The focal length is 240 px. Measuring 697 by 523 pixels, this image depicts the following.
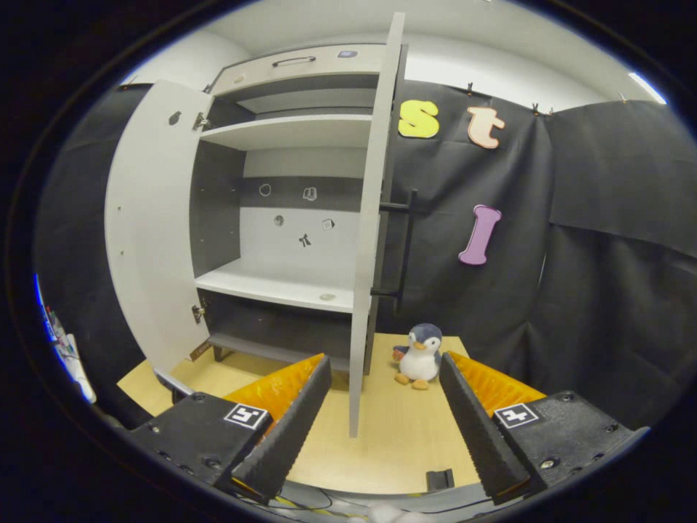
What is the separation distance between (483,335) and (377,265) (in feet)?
2.936

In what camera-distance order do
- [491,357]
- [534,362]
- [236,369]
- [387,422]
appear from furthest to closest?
1. [491,357]
2. [534,362]
3. [236,369]
4. [387,422]

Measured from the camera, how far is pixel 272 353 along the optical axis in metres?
0.584

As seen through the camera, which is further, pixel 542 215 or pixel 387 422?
pixel 542 215

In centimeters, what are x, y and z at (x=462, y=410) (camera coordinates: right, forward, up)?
(5.2, 8.0, -8.3)

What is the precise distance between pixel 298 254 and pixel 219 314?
0.357 m

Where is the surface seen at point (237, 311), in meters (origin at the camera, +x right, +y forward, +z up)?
(-0.420, 0.770, -0.206)

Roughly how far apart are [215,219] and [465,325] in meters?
1.144

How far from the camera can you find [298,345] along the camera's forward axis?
637mm

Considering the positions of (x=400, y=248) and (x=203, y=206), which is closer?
(x=203, y=206)

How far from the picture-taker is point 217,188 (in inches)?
22.52

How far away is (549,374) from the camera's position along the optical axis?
64.4 centimetres

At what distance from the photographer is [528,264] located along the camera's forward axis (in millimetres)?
814

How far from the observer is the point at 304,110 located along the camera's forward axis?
59.4 centimetres

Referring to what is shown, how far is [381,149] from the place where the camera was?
0.178 m

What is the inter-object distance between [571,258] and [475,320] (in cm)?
57.5

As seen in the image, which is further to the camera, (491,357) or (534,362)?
(491,357)

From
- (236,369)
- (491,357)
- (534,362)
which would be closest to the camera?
(236,369)

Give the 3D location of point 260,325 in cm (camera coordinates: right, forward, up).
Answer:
(-30.5, 71.6, -24.1)

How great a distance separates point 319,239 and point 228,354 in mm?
579

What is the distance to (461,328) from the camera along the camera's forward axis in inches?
38.77

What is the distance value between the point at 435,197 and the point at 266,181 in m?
0.649

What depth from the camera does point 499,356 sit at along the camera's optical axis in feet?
3.138
